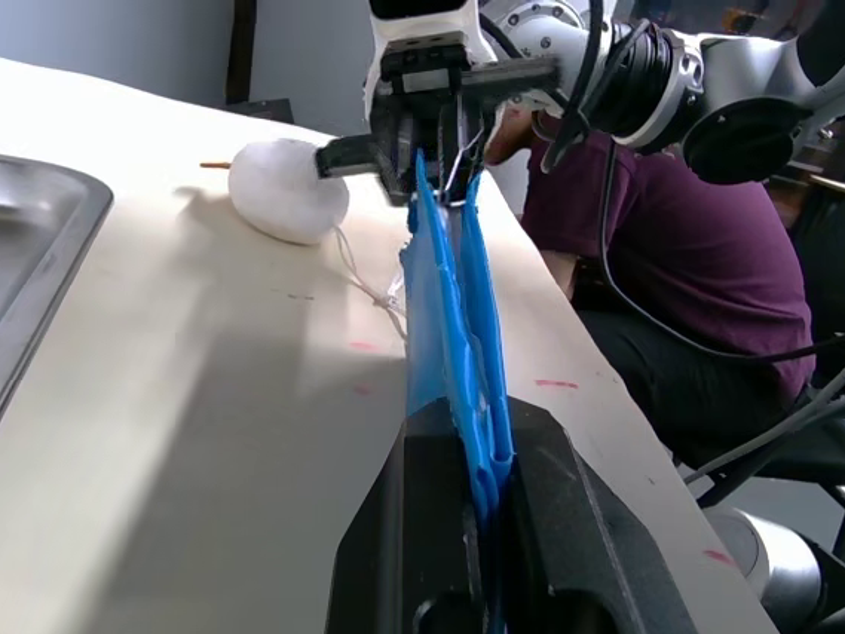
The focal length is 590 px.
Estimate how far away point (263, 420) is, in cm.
19.0
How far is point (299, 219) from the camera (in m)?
0.322
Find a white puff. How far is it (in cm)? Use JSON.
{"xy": [279, 193], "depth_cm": 31.9}
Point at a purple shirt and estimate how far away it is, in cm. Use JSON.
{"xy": [701, 253], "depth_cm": 90.1}
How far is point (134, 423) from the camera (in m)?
0.175
